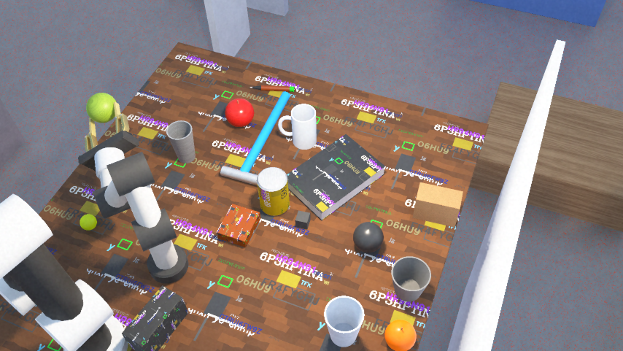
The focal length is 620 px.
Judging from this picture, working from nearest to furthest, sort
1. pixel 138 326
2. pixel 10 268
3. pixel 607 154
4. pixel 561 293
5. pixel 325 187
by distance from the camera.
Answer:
pixel 10 268 → pixel 138 326 → pixel 325 187 → pixel 561 293 → pixel 607 154

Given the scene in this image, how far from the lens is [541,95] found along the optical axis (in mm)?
1368

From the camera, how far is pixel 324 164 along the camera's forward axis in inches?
62.98

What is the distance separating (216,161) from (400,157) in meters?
0.494

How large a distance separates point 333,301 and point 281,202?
0.315 metres

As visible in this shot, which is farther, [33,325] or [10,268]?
[33,325]

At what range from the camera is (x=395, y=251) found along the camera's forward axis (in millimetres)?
1475

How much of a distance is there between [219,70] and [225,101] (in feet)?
0.439

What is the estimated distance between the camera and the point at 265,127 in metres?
1.697

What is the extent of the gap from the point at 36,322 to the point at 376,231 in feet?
2.605

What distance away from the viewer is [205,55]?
1.924m

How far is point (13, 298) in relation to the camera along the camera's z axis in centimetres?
120.7

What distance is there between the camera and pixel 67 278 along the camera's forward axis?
1.151m

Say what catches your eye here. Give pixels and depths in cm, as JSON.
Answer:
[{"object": "book", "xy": [334, 176], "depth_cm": 157.4}, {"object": "ball", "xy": [88, 222], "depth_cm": 150.5}, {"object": "cup", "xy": [182, 144], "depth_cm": 158.7}]

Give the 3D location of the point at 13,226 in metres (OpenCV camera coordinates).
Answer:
(-0.493, 0.085, 1.021)

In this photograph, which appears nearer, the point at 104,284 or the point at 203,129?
the point at 104,284

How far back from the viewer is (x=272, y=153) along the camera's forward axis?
5.483ft

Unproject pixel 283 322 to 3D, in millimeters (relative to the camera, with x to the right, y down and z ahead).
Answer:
(-62, 327, 1369)
